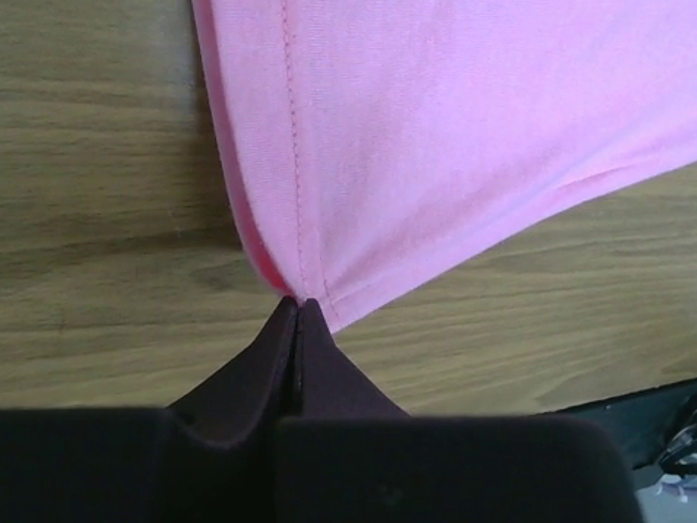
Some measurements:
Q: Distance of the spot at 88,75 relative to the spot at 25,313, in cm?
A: around 6.8 centimetres
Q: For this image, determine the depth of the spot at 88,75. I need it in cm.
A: around 12.0 centimetres
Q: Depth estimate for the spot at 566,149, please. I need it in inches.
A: around 7.8 inches
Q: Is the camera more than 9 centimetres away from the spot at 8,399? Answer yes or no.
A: yes
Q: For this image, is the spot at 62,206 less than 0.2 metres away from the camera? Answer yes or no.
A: yes
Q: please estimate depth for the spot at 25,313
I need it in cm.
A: around 14.8 centimetres
